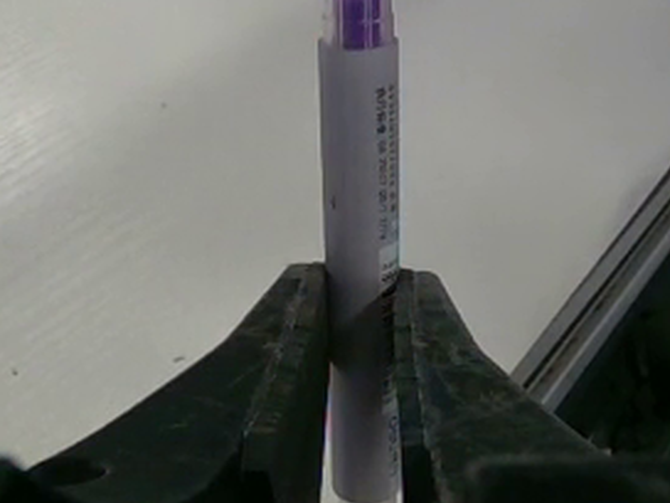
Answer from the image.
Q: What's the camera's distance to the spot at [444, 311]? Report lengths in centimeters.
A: 12.0 centimeters
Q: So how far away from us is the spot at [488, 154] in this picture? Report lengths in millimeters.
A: 537 millimeters
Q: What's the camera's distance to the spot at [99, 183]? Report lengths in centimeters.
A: 39.0 centimeters
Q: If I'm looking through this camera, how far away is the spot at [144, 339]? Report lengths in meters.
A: 0.389 meters
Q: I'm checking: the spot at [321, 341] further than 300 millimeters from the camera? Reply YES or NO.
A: NO
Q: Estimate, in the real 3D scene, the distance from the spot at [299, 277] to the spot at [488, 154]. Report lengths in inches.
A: 16.3 inches
